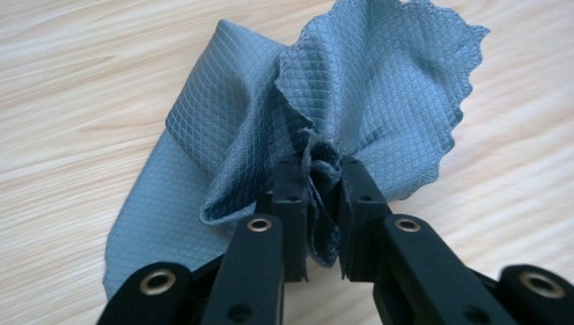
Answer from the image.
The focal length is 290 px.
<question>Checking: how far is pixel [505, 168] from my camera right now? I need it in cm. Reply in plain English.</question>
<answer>The estimated depth of pixel [505, 168] from the camera is 15.0 cm.</answer>
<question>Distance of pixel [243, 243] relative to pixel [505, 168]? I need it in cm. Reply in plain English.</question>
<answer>distance from pixel [505, 168] to pixel [243, 243] is roughly 15.0 cm</answer>
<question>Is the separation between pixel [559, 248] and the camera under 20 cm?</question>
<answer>Yes</answer>
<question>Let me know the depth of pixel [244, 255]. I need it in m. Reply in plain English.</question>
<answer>The camera is separated from pixel [244, 255] by 0.061 m.</answer>
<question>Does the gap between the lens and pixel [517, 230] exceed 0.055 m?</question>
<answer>Yes</answer>
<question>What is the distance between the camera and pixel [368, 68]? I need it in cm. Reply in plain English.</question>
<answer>Pixel [368, 68] sits 12.0 cm from the camera.</answer>
